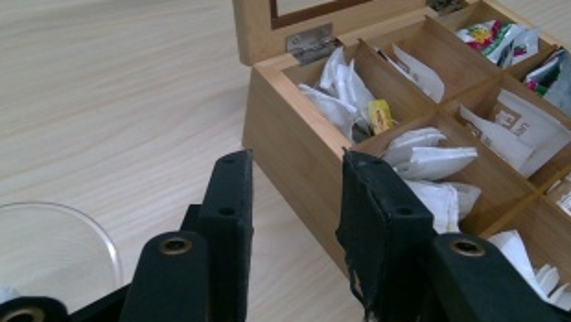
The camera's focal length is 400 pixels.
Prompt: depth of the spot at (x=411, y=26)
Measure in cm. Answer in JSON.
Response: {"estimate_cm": 29.8}

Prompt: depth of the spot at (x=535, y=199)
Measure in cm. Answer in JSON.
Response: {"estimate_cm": 21.2}

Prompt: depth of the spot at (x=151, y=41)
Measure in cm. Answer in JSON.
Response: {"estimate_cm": 35.6}

